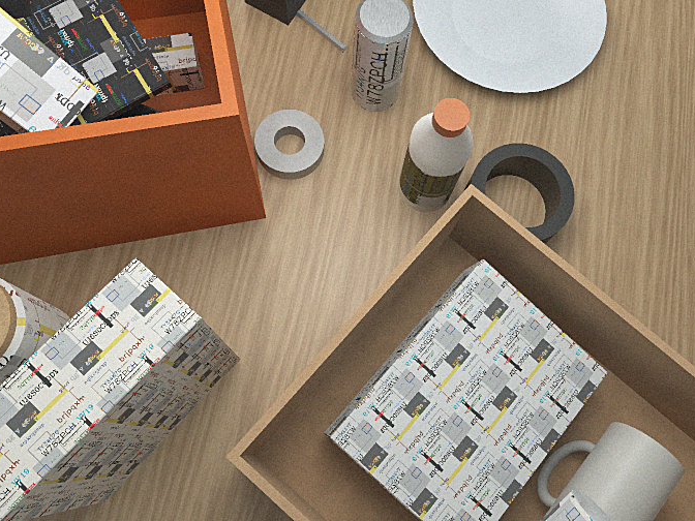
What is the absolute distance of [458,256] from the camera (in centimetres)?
68.0

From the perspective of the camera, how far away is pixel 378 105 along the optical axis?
709mm

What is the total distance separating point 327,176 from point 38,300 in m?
0.29

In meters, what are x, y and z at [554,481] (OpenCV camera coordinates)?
(0.196, 0.209, 0.623)

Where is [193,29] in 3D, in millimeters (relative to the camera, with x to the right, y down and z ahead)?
(-167, -253, 742)

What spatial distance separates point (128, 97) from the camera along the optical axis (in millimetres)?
588

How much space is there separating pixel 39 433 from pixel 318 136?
0.39m

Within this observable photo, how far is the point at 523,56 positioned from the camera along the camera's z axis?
0.75 meters

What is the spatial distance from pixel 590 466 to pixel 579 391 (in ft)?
0.21

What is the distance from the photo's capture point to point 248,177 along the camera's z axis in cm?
58.3

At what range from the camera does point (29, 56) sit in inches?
20.91

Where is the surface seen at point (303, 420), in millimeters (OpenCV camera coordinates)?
(-41, 150, 632)

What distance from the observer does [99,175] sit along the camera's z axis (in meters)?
0.53

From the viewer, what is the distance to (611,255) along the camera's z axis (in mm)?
689

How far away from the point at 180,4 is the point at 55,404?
0.47 m

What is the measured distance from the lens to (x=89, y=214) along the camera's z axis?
593 mm

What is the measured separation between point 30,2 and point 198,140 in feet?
0.79
